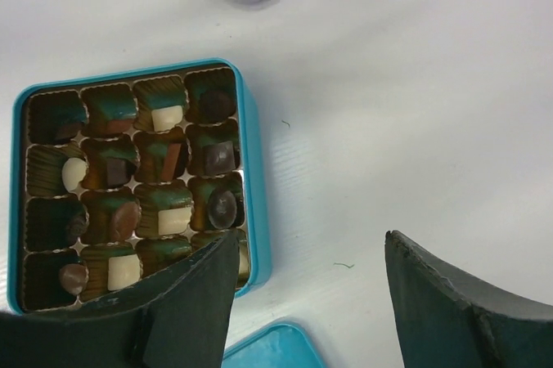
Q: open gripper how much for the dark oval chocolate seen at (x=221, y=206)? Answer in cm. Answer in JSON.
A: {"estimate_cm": 2.3}
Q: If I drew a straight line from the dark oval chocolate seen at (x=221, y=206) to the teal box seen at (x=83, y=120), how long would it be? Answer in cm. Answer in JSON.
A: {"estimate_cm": 14.9}
